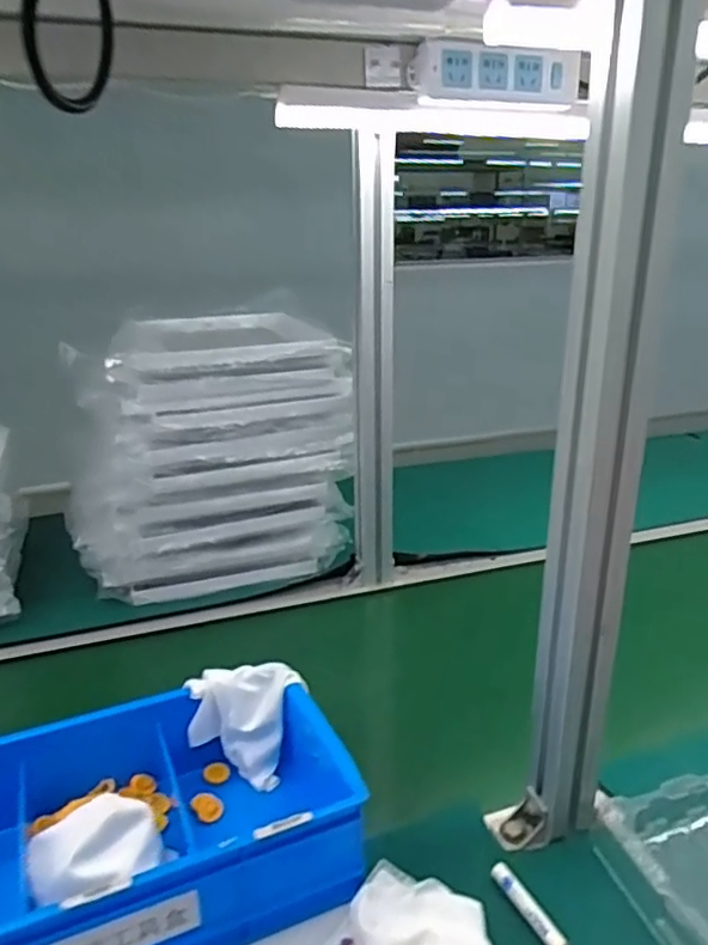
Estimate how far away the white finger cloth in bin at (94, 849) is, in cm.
51.2
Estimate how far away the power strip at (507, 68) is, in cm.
73.3
